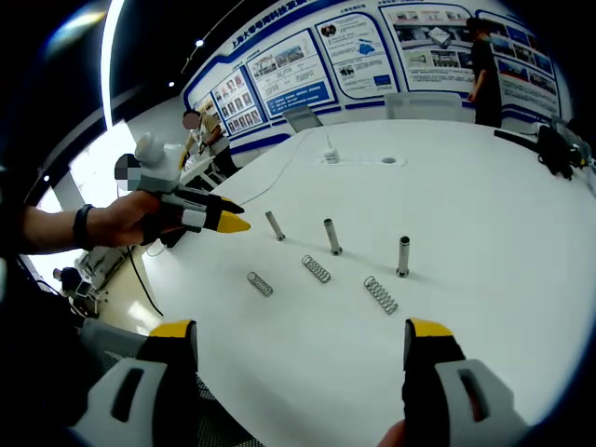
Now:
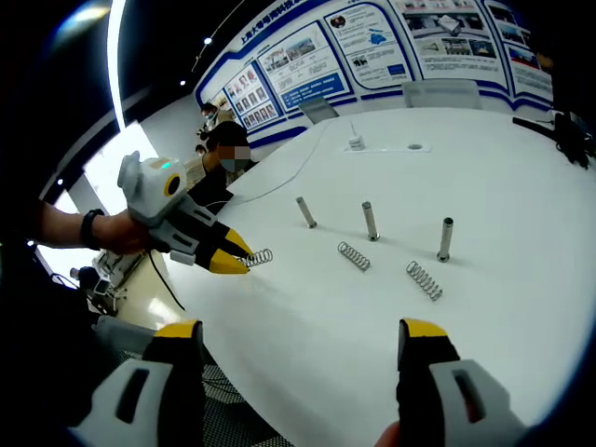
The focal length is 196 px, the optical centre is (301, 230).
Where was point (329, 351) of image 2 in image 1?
[288, 357]
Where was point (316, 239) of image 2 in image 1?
[282, 252]
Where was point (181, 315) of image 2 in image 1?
[160, 319]
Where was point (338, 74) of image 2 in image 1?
[324, 82]
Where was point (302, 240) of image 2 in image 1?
[269, 253]
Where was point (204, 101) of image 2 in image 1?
[191, 103]
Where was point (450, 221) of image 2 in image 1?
[406, 239]
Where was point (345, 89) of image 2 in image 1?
[330, 98]
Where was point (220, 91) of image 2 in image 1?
[207, 95]
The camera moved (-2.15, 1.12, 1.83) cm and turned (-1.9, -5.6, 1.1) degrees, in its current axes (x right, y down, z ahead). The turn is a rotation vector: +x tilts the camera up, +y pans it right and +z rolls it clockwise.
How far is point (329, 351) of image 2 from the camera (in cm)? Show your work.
Match in image 1: (288, 357)
Lens distortion: too large to triangulate
Depth ≈ 17.2 cm
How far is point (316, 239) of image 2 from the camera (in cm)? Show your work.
Match in image 1: (282, 252)
Lens distortion: small
With the camera's turn undone = (282, 252) rotated by (1.9, 5.6, -1.1) degrees = (302, 246)
Parallax in x = 302 − 316 = -14 px
Pixels from centre = 302 − 301 = 1 px
Depth = (focal length × move right − pixels from centre × move ahead) ÷ parallax = (196 × (-2.15) − 1 × 1.83) ÷ (-14) = (-421.4 − 1.83) ÷ (-14) = -423.23 ÷ (-14) = 30.2 cm
